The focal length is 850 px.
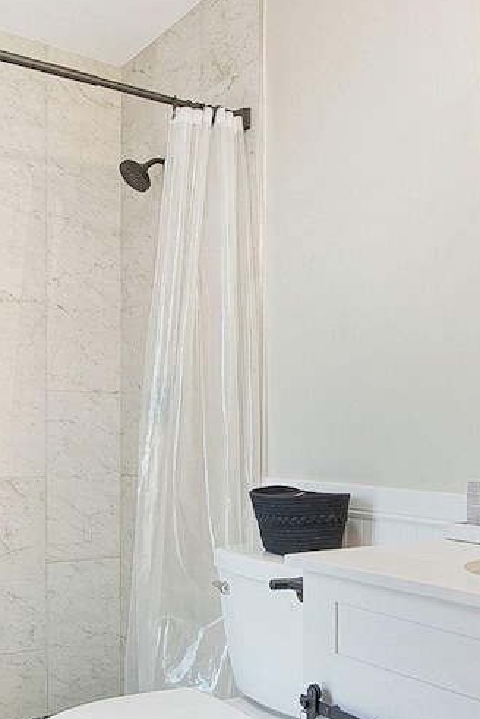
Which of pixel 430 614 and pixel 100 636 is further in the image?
pixel 100 636

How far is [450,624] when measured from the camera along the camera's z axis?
1079mm

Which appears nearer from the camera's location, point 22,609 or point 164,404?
point 164,404

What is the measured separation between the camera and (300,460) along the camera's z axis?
2243mm

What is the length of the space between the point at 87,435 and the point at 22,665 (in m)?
0.80

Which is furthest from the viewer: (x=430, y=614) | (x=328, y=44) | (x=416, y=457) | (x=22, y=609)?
(x=22, y=609)

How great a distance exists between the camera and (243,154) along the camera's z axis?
2477 mm

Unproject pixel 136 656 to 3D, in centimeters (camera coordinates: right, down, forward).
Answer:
(-29, 83, 235)

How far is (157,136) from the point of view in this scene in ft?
9.79

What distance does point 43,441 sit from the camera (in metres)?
2.94

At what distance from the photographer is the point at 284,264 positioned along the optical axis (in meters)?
2.35

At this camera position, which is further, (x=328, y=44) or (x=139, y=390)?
(x=139, y=390)

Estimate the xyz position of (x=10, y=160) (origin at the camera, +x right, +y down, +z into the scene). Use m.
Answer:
(-0.77, -0.66, 2.95)

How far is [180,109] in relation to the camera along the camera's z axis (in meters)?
2.46

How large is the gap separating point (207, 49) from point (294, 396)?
1171 millimetres

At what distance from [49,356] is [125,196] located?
65cm

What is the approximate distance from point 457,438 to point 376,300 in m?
0.41

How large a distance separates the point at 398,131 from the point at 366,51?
251 millimetres

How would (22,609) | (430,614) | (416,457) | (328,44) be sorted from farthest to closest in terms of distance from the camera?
(22,609)
(328,44)
(416,457)
(430,614)

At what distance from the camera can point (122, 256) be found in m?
3.17

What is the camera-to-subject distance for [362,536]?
2.00 m

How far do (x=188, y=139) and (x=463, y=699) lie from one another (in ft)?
5.84

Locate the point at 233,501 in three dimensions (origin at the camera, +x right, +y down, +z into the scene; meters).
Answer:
(-0.02, 0.39, 2.32)
